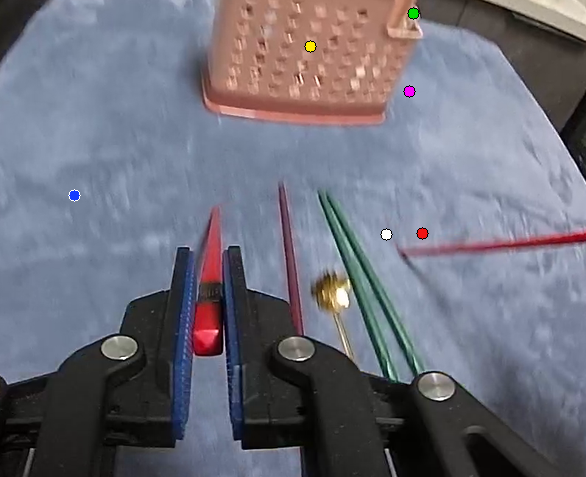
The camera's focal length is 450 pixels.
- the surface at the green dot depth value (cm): 37.6
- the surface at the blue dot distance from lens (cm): 30.3
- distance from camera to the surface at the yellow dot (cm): 34.8
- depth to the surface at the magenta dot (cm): 50.2
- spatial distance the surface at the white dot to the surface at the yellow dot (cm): 16.5
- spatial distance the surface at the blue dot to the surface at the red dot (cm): 28.0
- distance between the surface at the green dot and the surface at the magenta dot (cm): 13.3
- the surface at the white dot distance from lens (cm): 36.5
